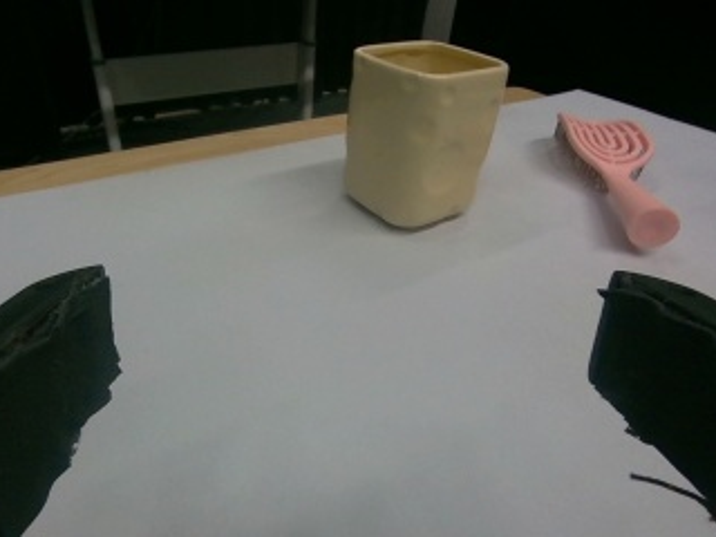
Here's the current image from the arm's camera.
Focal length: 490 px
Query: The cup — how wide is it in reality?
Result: 9.7 centimeters
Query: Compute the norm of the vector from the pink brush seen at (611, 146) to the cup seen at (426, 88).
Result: 24.3 centimeters
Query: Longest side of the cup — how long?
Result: 13.8 centimeters
